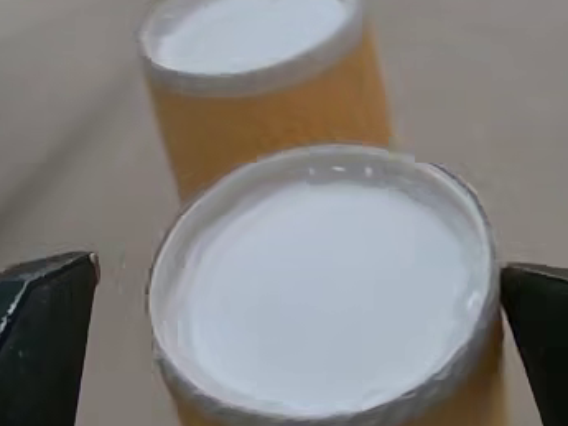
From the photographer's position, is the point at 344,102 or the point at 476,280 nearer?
the point at 476,280

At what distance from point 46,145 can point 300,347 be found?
0.219 m

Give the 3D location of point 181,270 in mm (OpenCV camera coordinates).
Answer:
(-15, 9, 98)

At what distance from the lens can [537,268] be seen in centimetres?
10.2

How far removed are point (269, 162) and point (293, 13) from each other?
0.166 feet

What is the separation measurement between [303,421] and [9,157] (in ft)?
0.765

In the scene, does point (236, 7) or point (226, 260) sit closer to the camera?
point (226, 260)

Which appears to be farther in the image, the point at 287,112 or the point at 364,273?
the point at 287,112

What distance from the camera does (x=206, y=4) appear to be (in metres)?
0.156

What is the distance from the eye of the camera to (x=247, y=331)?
0.089 m

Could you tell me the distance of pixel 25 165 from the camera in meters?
0.266

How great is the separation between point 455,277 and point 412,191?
1.8cm

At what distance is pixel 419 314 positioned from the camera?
8.6cm

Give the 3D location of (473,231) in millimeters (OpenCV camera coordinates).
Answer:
(26, 3, 94)

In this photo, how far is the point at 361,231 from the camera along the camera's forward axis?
10.0cm

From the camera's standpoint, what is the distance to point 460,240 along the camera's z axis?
0.093m

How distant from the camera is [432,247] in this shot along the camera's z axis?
0.094 meters

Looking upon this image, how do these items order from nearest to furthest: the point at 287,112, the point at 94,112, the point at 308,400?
the point at 308,400
the point at 287,112
the point at 94,112

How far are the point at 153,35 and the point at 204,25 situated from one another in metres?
0.012

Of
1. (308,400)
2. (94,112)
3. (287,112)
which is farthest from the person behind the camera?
(94,112)

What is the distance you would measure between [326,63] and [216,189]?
44 millimetres

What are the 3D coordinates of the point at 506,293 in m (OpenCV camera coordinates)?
(0.036, 0.013, 0.108)

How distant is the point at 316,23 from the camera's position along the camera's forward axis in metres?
0.141
